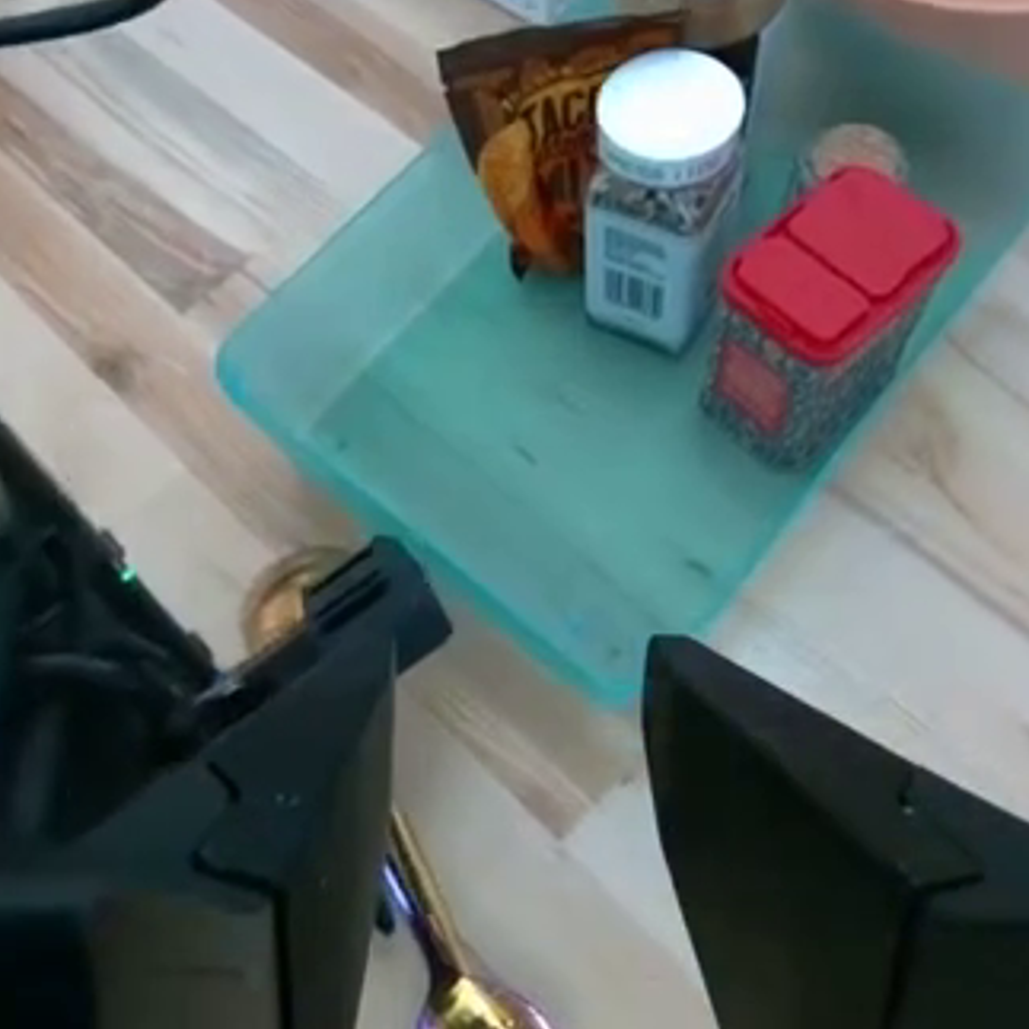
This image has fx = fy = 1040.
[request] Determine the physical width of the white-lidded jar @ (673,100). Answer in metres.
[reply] 0.045 metres
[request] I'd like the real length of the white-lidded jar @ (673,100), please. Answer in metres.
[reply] 0.105 metres
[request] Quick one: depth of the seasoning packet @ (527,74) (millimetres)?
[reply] 331 millimetres
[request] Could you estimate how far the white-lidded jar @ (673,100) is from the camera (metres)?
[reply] 0.315 metres
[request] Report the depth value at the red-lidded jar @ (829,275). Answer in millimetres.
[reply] 313 millimetres
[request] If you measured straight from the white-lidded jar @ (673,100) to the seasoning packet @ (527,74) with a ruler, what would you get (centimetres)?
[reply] 4.8 centimetres
